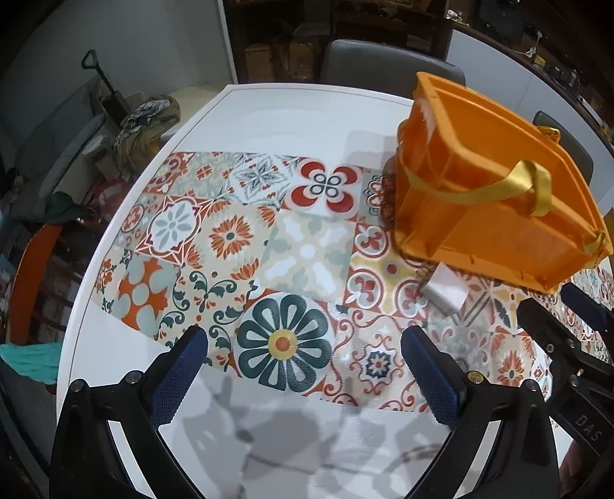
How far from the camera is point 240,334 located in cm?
21.5

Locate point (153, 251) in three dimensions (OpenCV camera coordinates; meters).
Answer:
(-0.195, -0.013, 0.260)

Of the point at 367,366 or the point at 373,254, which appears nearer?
the point at 367,366

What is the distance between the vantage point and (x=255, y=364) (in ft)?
0.663

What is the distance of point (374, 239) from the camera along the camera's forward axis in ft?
0.833

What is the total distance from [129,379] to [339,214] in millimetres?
255

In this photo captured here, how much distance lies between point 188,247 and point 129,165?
0.995 m

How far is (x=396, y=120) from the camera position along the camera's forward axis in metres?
0.371

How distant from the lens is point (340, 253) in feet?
0.817

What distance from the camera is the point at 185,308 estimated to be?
8.95 inches

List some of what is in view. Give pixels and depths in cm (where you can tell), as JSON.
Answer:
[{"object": "tile-patterned mat", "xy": [230, 238], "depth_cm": 26.2}, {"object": "orange chair", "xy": [30, 276]}, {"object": "round white table", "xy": [268, 111], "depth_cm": 38.8}]

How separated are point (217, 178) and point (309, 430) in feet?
1.083

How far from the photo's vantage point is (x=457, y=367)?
0.229ft

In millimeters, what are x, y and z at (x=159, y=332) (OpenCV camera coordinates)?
(-159, 79, 215)

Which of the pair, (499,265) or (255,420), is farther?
(499,265)

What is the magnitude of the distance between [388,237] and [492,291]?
15.4 cm

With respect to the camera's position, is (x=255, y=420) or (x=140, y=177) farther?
(x=140, y=177)

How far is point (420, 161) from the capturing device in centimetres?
17.5
